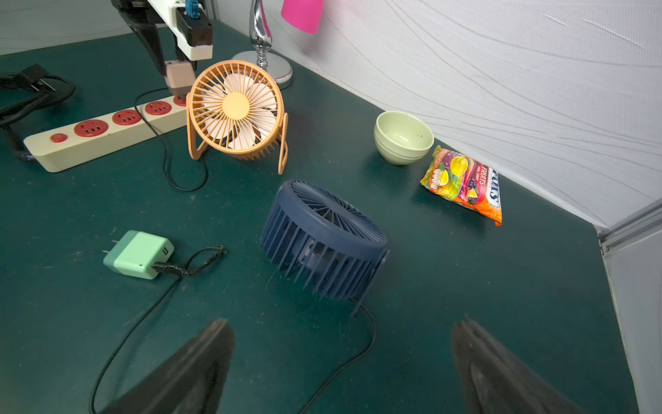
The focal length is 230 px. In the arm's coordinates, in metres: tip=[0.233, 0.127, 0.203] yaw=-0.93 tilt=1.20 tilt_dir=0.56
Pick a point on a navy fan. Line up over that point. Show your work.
Navy fan: pixel (322, 236)
Where the gripper would land: (303, 390)
Error right in the picture ≈ -0.003 m
Error up in the picture ≈ 0.091 m
Picture right, in the arm's axes = (cos(yaw), sin(yaw)) = (cos(-0.93), sin(-0.93)) = (0.598, -0.802)
Picture up, in the arm's axes = (-sin(yaw), cos(yaw)) = (0.802, 0.598)
Move = error right × picture right + error up × picture up = -0.003 × (0.598, -0.802) + 0.091 × (0.802, 0.598) = (0.071, 0.057) m
New position = tip + move = (0.233, 0.127) + (0.071, 0.057) = (0.304, 0.184) m
Distance to move = √(0.071² + 0.057²) = 0.091 m
Lined up to begin with (within 0.02 m)? 0.091 ≥ 0.02, so no
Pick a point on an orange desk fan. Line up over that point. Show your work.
Orange desk fan: pixel (235, 107)
Where the gripper would land: (303, 390)
Error right in the picture ≈ -0.144 m
Error up in the picture ≈ 0.309 m
Picture right, in the arm's axes = (cos(yaw), sin(yaw)) = (cos(-0.93), sin(-0.93)) = (0.598, -0.802)
Picture up, in the arm's axes = (-sin(yaw), cos(yaw)) = (0.802, 0.598)
Move = error right × picture right + error up × picture up = -0.144 × (0.598, -0.802) + 0.309 × (0.802, 0.598) = (0.162, 0.300) m
New position = tip + move = (0.233, 0.127) + (0.162, 0.300) = (0.395, 0.427) m
Distance to move = √(0.162² + 0.300²) = 0.341 m
Lined up to begin with (within 0.02 m)? 0.341 ≥ 0.02, so no
